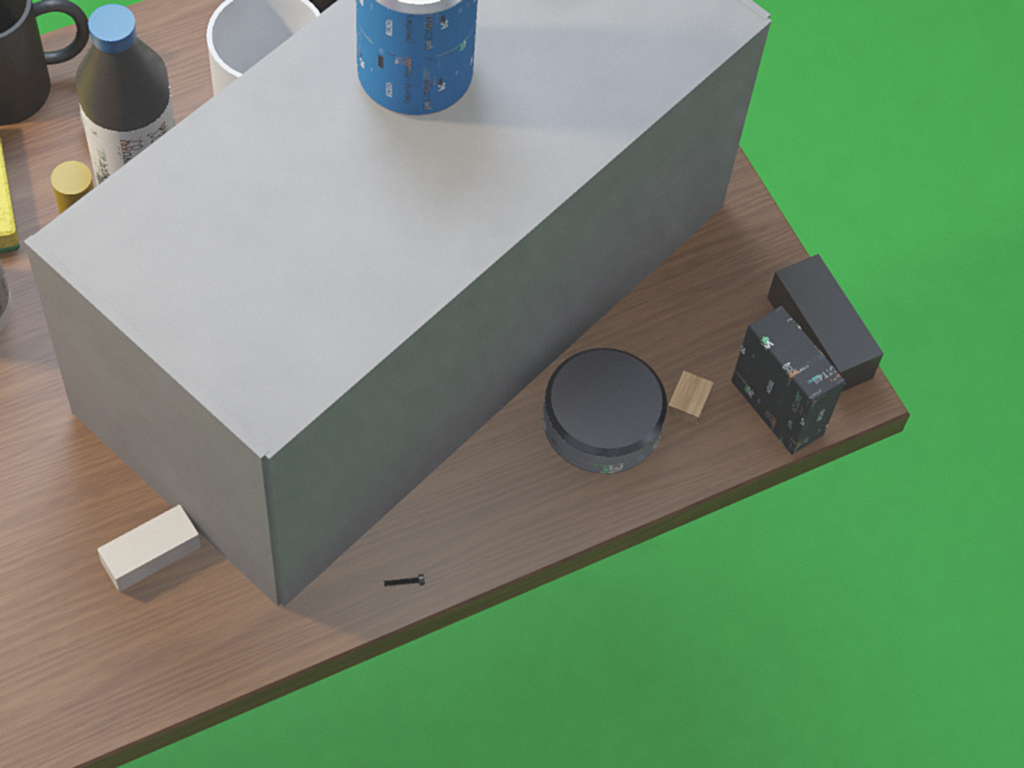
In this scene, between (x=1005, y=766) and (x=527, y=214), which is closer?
(x=527, y=214)

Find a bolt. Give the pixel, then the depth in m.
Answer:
(406,581), 1.402 m

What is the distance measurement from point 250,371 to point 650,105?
1.031 feet

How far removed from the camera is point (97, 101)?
1.41 metres

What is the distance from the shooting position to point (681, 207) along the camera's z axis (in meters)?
1.49

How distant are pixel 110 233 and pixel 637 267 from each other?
40.8 cm

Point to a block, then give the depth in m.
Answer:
(690, 397), 1.474 m

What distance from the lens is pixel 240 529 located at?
133.4 cm

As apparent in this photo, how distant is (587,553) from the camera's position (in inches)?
56.28

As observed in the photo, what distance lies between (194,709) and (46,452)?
216mm

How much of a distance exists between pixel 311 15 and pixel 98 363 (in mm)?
346

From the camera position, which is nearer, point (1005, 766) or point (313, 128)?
point (313, 128)

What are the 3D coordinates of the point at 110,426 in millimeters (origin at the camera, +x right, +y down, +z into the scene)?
(-269, 28, 1401)

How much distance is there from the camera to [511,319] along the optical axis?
53.72 inches

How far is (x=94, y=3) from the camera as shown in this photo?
2.71m

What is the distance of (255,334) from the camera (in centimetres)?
123.8

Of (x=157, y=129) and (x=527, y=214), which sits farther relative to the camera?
(x=157, y=129)

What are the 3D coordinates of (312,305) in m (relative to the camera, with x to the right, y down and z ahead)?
(-0.119, -0.047, 1.249)

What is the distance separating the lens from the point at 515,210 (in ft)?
4.23
